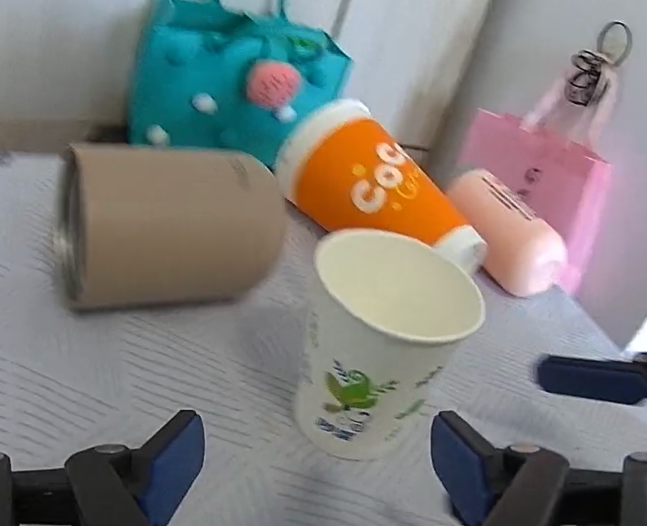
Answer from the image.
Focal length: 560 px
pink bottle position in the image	(514, 242)
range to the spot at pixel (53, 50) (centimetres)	74.6
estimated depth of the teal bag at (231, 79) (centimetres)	71.8
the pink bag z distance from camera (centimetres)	93.6
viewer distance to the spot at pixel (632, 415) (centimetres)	33.1
